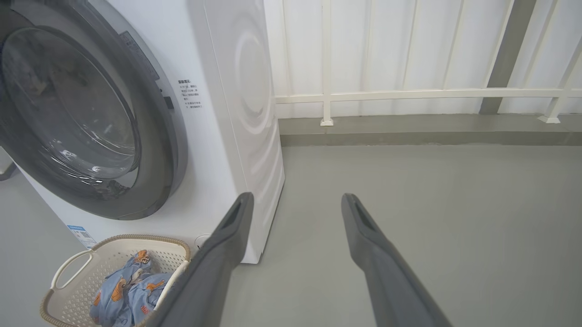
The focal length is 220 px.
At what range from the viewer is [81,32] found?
0.968 feet

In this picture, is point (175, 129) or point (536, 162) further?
point (536, 162)

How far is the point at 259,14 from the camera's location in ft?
1.889

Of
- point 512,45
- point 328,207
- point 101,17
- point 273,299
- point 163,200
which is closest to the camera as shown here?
point 101,17

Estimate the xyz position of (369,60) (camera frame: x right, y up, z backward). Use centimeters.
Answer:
(38.9, 50.8, -106.1)

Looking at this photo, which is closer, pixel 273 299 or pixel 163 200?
pixel 163 200

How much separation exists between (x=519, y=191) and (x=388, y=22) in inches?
33.23

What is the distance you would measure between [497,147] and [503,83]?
0.329 meters

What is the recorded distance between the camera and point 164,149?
36.4cm

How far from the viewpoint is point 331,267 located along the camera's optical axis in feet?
1.901

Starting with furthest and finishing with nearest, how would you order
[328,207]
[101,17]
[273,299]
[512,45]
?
1. [512,45]
2. [328,207]
3. [273,299]
4. [101,17]

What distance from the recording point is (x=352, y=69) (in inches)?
43.21

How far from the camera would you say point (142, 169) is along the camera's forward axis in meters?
0.420

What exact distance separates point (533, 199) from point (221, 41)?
40.34 inches

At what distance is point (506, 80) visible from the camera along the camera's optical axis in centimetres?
100.4

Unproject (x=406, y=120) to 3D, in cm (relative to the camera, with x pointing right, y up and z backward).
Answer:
(62.1, 23.9, -116.9)

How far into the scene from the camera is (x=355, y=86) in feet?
3.729

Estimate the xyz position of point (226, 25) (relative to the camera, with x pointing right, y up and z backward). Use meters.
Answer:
(-0.116, 0.257, -0.401)

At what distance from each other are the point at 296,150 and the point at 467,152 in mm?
782

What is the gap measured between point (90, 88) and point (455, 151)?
128.0cm

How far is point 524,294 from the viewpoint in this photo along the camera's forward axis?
459 mm

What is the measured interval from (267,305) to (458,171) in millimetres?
860

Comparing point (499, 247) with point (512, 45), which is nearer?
point (499, 247)
